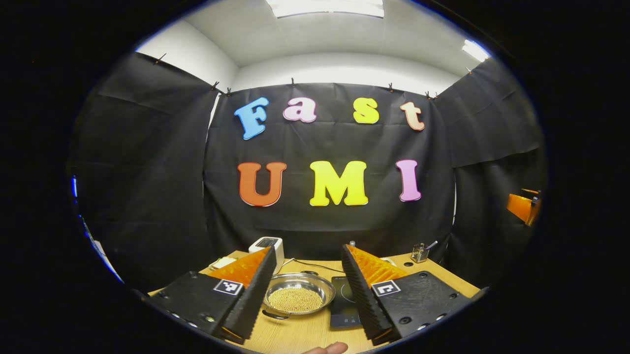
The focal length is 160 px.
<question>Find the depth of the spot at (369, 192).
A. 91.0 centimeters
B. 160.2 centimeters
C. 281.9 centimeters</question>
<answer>A</answer>
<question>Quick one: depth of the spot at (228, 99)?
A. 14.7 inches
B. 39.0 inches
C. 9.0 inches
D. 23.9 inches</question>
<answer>B</answer>
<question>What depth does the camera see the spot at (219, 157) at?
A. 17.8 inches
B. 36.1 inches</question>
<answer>B</answer>
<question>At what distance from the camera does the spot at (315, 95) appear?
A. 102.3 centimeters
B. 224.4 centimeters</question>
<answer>A</answer>
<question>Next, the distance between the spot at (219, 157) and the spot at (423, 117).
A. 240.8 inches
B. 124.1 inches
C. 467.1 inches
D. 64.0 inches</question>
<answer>D</answer>
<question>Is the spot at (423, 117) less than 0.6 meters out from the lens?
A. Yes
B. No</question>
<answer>B</answer>
